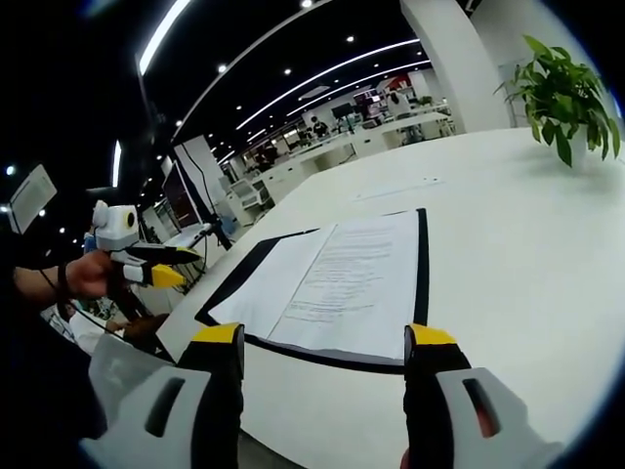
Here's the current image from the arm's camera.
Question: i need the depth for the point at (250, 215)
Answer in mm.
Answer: 3564 mm

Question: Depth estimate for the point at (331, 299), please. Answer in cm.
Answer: 27.9 cm

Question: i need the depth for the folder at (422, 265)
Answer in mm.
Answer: 263 mm

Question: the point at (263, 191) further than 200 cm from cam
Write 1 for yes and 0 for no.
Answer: 1

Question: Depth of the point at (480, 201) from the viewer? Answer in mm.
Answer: 308 mm

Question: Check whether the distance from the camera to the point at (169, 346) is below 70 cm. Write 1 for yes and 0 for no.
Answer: 1

